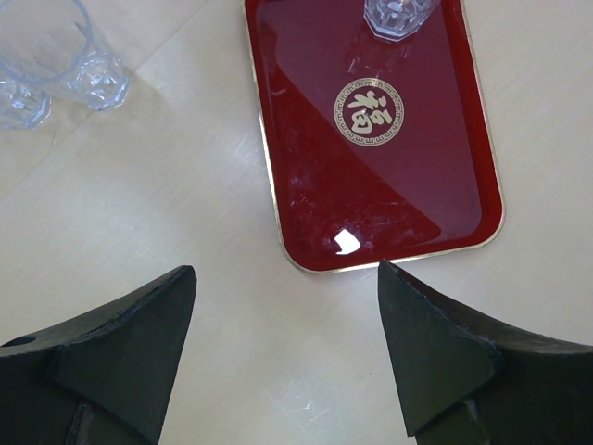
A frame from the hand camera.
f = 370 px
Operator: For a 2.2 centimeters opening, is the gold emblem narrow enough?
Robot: no
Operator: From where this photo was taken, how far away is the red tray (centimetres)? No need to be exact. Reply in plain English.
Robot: Somewhere near 29 centimeters.
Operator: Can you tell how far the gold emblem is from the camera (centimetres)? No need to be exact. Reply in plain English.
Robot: Looks like 29 centimeters.
